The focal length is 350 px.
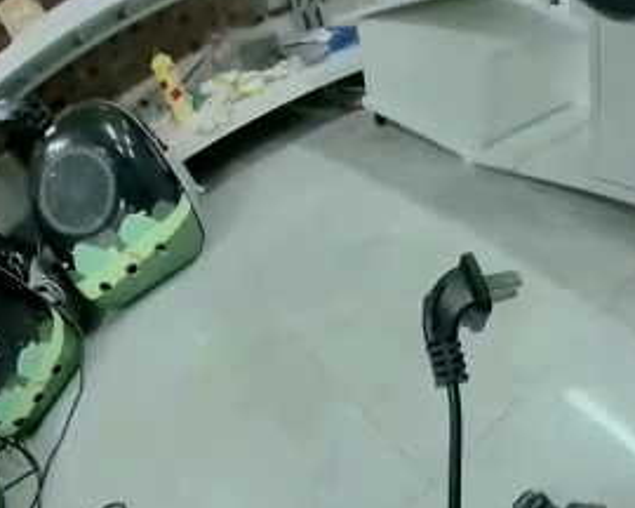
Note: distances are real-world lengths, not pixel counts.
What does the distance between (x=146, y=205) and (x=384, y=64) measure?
1.981 feet

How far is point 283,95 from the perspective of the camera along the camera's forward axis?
1.09 metres

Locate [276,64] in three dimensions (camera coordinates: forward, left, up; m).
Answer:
(1.317, 0.167, 0.664)

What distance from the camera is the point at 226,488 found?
0.40 metres

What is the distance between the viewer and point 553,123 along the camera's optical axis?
0.76 m

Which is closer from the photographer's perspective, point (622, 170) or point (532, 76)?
point (622, 170)

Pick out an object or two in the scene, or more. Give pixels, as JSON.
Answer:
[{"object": "plug", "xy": [459, 306]}, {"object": "cable", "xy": [455, 452]}]

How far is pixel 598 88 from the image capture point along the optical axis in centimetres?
44.0

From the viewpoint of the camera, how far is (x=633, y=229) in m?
0.46

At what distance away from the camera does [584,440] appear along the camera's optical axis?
263 mm

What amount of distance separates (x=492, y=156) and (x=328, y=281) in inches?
17.13

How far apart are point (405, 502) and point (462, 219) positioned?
1.604 feet

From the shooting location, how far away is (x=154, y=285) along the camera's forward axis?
857 mm

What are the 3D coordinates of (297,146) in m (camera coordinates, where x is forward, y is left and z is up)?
(1.167, 0.067, 0.326)

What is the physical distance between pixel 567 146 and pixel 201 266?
821mm

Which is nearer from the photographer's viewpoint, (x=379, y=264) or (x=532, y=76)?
(x=379, y=264)

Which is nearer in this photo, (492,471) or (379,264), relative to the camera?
(492,471)

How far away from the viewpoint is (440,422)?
0.35 meters
